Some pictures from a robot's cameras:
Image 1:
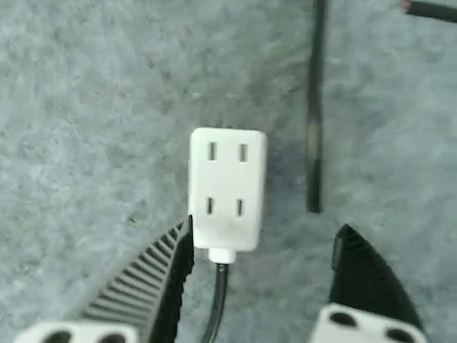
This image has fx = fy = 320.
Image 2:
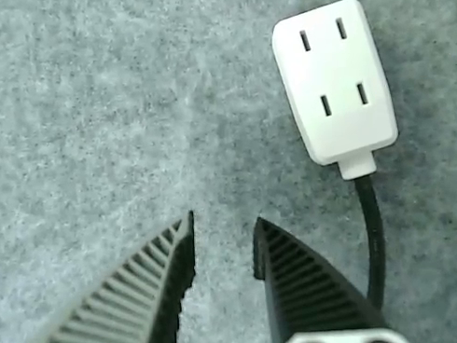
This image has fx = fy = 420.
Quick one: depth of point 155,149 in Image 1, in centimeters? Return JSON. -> {"value_cm": 13.3}
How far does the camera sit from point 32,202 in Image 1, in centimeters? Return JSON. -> {"value_cm": 13.6}
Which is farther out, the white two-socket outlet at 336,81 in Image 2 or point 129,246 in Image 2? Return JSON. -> {"value": "point 129,246 in Image 2"}
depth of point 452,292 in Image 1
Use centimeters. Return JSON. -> {"value_cm": 14.0}
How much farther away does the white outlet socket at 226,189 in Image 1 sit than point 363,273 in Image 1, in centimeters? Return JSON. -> {"value_cm": 2.8}
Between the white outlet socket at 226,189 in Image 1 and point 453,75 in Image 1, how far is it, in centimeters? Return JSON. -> {"value_cm": 10.0}
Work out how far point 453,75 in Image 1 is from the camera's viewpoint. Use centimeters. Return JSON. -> {"value_cm": 12.7}
